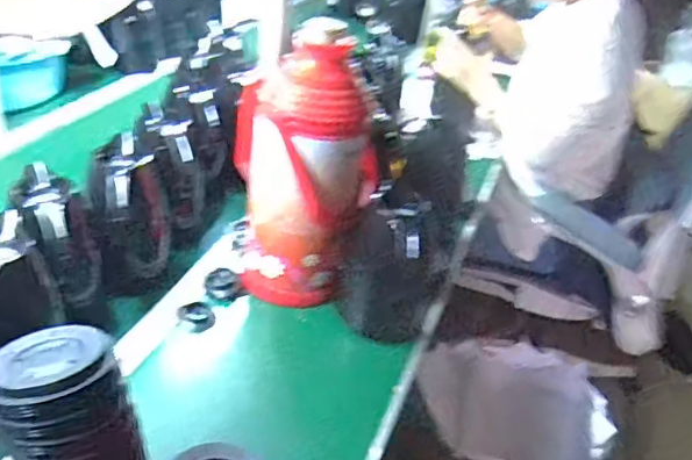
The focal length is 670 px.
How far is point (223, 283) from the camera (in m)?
1.00
